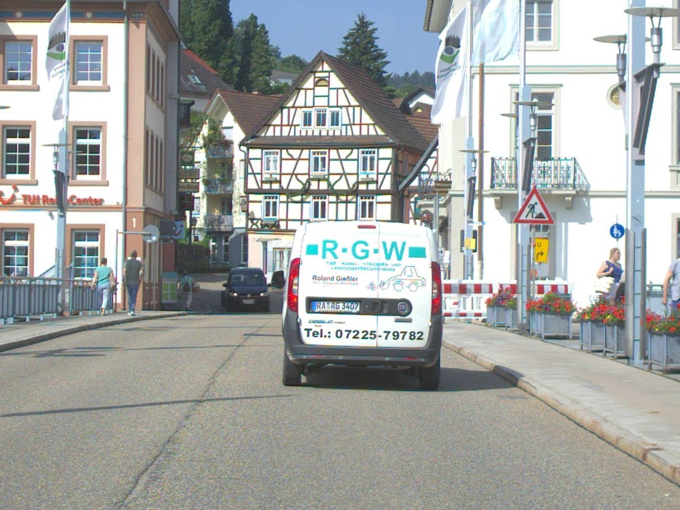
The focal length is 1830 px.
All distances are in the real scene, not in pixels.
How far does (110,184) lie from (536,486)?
5190 centimetres

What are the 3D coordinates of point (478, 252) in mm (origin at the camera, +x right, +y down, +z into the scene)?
(3988, -87, 52802)

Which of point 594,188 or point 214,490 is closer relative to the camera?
point 214,490

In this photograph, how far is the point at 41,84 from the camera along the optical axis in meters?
62.7

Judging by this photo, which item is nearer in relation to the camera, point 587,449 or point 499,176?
point 587,449

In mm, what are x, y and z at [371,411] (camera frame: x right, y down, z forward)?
(288, 1408, 16573)

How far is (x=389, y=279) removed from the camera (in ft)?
64.4

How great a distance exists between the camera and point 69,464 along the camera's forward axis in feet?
38.9

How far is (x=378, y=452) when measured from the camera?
13.2 meters

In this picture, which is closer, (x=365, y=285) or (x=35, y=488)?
(x=35, y=488)

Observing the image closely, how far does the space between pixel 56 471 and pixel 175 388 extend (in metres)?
7.12

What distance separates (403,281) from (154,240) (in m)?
43.3

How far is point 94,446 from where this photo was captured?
511 inches

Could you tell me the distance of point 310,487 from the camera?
11.1 m

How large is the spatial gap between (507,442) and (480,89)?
3514 centimetres

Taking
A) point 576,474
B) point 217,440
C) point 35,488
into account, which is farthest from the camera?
point 217,440

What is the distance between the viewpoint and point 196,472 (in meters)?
11.7

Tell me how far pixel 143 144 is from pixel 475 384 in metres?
42.9

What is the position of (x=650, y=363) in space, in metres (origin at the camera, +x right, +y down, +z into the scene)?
(3.91, 1.35, 23.14)

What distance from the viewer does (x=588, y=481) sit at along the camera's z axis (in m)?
11.9

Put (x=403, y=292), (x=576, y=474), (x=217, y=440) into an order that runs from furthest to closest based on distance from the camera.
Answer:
(x=403, y=292) > (x=217, y=440) > (x=576, y=474)

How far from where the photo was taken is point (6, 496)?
34.0 ft

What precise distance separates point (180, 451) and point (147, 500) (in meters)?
2.49
